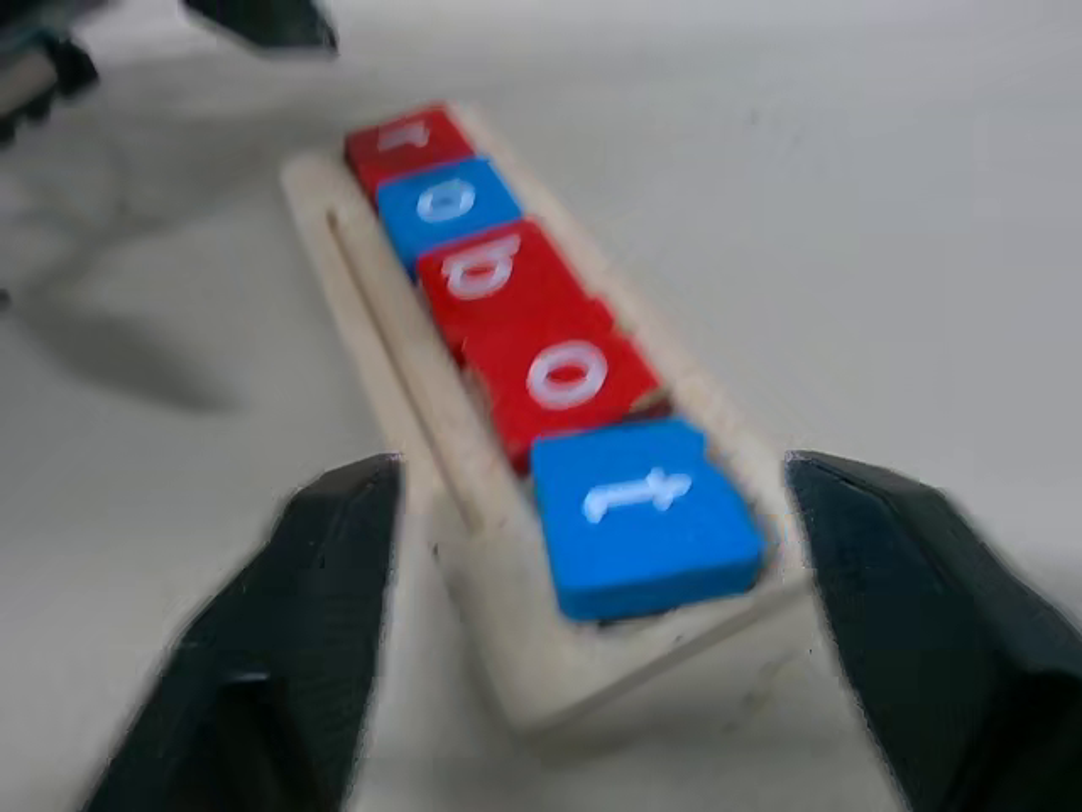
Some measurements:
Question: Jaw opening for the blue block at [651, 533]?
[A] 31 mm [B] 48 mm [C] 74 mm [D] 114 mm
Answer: A

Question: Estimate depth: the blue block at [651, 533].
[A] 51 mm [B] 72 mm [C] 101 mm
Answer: C

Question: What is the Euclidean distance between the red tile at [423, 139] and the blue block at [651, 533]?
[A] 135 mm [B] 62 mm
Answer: A

